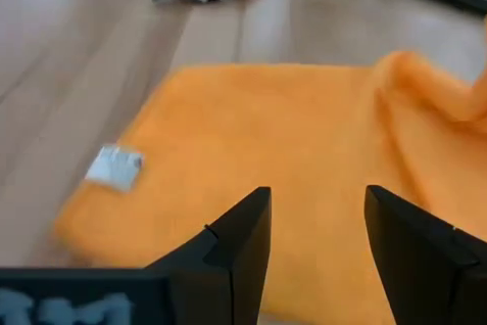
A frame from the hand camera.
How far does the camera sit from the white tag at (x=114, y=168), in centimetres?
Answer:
About 16.5 cm.
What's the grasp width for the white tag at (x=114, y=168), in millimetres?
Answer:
About 22 mm.
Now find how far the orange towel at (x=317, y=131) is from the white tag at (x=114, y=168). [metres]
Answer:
About 0.122 m.
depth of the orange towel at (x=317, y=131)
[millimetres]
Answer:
About 221 mm.
